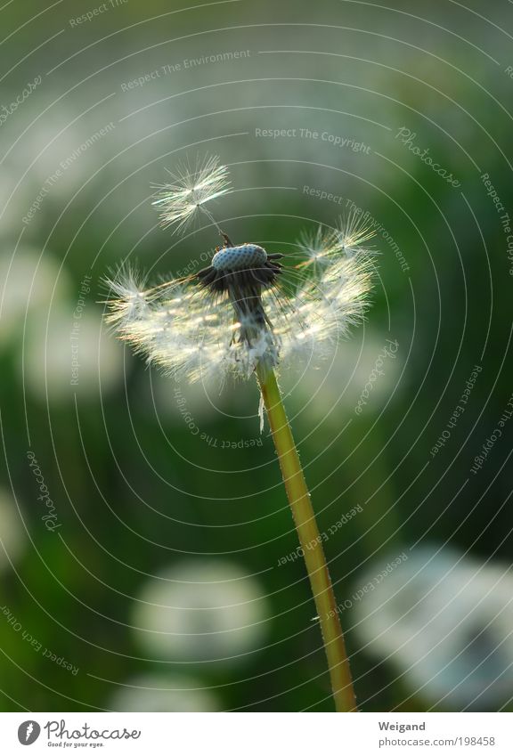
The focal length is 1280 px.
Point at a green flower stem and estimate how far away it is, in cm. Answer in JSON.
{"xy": [310, 542], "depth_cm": 18.4}
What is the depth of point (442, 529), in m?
0.260
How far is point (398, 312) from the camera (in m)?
0.276
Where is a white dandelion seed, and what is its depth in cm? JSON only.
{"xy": [246, 306], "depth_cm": 19.5}
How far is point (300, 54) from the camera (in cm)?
29.1
